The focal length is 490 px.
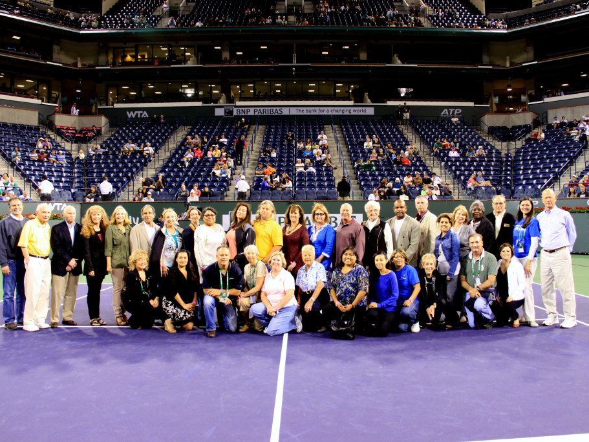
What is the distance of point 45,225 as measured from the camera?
26.0 ft

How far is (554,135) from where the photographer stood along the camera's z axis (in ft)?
96.8

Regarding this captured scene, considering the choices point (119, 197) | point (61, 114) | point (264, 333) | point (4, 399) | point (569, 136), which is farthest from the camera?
point (61, 114)

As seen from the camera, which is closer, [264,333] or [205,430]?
[205,430]

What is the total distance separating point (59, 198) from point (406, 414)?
19.7 metres

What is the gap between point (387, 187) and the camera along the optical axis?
19.9m

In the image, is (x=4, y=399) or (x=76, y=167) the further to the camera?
(x=76, y=167)

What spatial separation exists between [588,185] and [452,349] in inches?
696

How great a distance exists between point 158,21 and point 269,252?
115 feet

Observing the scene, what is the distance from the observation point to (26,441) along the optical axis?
3865 millimetres

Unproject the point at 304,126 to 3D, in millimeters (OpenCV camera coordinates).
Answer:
(681, -6157, 31823)

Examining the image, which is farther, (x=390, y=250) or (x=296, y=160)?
(x=296, y=160)

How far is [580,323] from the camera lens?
7.75 m

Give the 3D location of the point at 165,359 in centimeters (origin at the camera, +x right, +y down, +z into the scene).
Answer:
(-161, 173, 612)

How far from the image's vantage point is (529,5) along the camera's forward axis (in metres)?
40.0

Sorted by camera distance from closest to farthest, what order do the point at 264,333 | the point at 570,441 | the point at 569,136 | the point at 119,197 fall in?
1. the point at 570,441
2. the point at 264,333
3. the point at 119,197
4. the point at 569,136

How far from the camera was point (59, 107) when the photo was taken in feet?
115

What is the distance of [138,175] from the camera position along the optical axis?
26.1 meters

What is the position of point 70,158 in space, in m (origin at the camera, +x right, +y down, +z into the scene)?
(-12.66, -3.50, 27.70)

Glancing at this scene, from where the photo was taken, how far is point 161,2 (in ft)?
135

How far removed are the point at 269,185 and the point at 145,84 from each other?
2120 centimetres

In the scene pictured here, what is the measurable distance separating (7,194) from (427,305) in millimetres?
18378

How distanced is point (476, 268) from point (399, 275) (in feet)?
4.07
